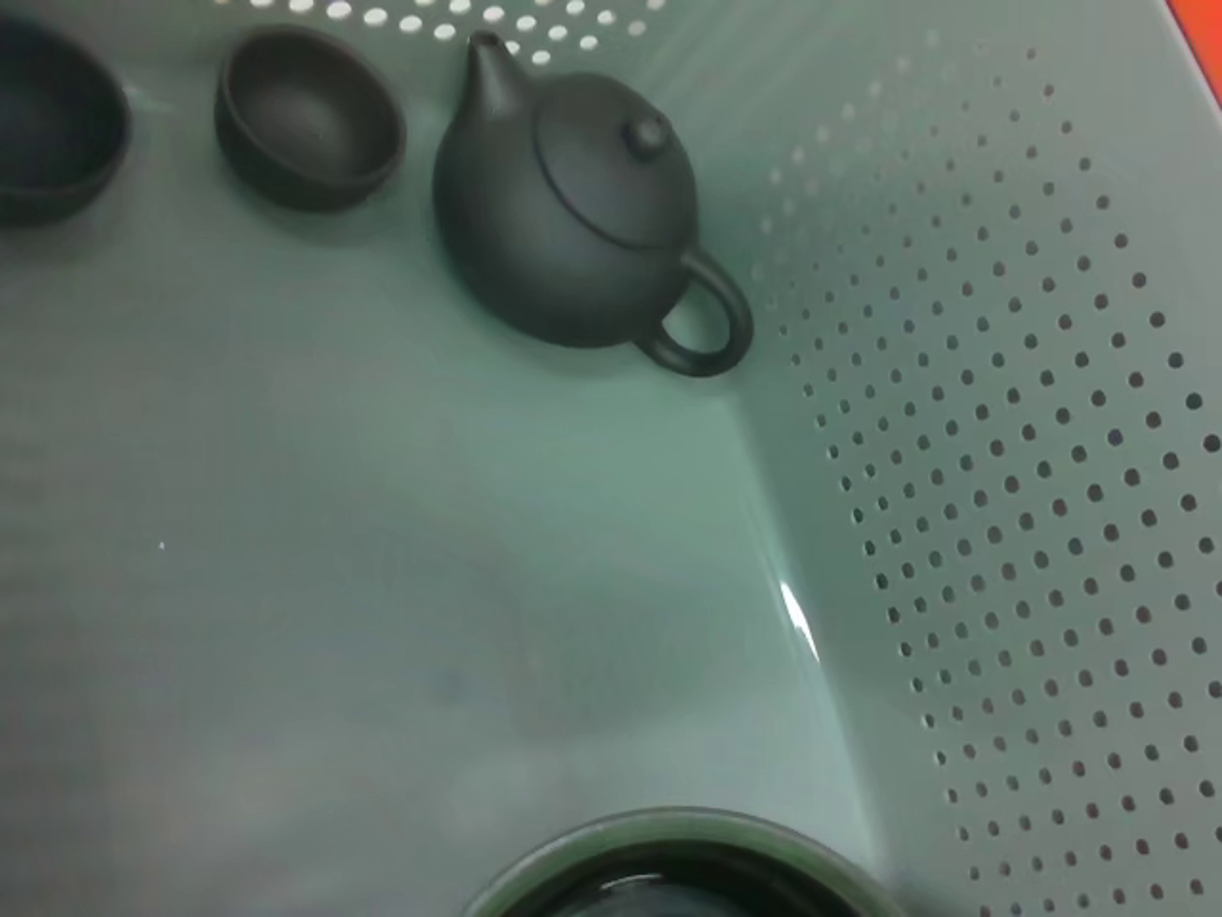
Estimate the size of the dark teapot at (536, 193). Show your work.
True size ≈ 8.6 cm
Opposite edges: (438, 156), (715, 262)
Size in pixels = √((715 - 438)² + (262 - 156)²) = 297 px
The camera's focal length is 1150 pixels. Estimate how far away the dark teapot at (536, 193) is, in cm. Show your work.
Depth = focal length × true size / size in pixels = 1150 × 8.6 / 297 = 33.3 cm
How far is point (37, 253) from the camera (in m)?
0.28
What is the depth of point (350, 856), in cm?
26.2
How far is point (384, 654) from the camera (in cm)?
28.4
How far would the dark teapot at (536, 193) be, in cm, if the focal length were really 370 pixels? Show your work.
Depth = focal length × true size / size in pixels = 370 × 8.6 / 297 = 10.7 cm
